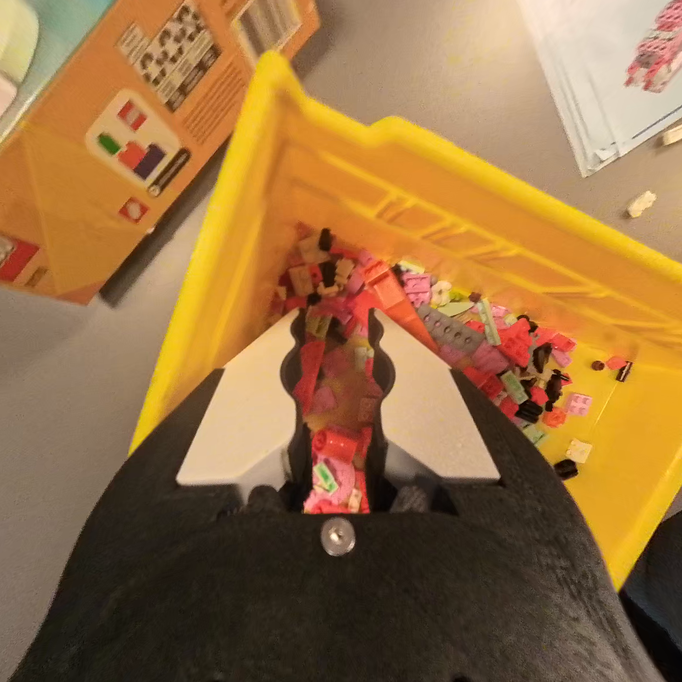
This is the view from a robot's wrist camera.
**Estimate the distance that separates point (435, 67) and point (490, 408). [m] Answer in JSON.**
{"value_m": 0.197}

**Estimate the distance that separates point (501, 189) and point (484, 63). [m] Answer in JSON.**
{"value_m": 0.152}

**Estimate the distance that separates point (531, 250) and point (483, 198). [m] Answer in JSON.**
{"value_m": 0.037}

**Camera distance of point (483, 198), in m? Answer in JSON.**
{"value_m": 0.088}

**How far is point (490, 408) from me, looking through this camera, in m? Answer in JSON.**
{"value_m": 0.080}

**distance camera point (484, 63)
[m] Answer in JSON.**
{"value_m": 0.168}

